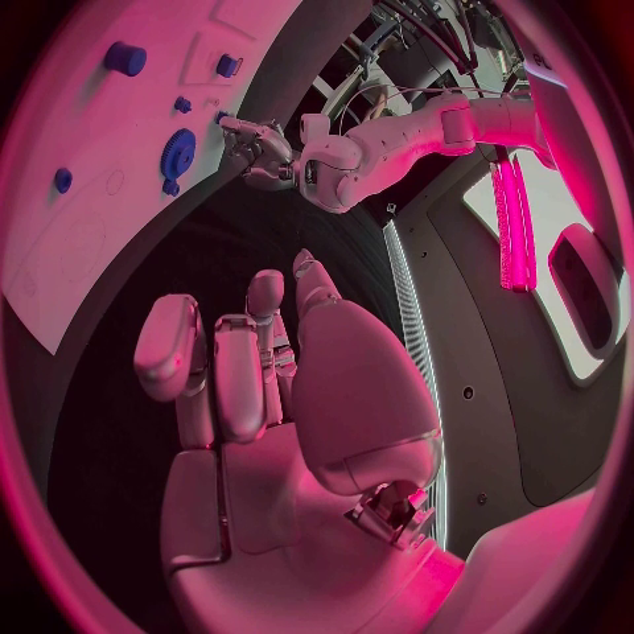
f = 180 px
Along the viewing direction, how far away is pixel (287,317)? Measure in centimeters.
About 70.6 centimeters.
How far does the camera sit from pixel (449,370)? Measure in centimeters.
About 118.8 centimeters.
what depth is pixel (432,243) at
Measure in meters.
About 1.806 meters.
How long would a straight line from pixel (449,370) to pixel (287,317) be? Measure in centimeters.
About 136.6 centimeters.
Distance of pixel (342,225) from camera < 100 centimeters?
No.
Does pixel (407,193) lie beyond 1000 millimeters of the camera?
Yes.
